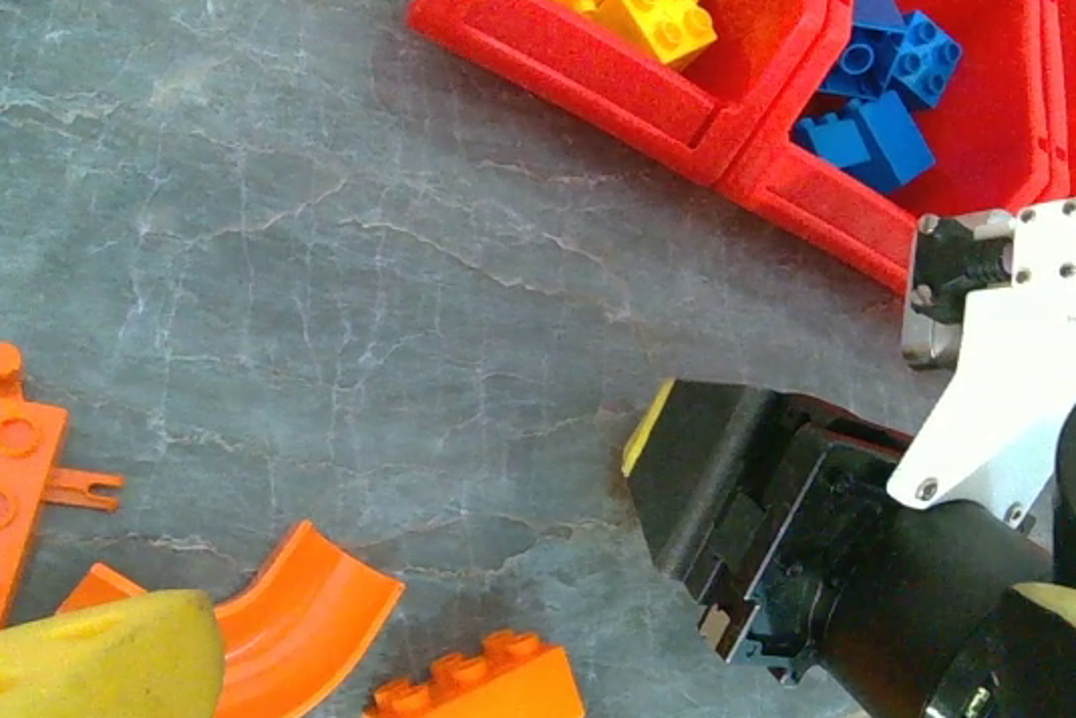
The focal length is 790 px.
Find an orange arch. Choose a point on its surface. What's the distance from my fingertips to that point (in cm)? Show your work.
Where the fingertips would meet: at (601, 626), depth ≈ 9.4 cm
Orange arch: at (312, 612), depth ≈ 19.7 cm
Forward = object depth - fingertip depth = 19.7 - 9.4 = 10.3 cm
Right of the fingertips ≈ -7.1 cm
Down from the fingertips ≈ 3.5 cm
Straight-line distance = √(forward² + right² + down²) = √(10.3² + (-7.1)² + 3.5²) = 13.0 cm
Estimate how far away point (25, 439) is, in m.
0.173
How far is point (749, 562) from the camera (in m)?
0.184
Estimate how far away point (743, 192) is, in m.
0.289
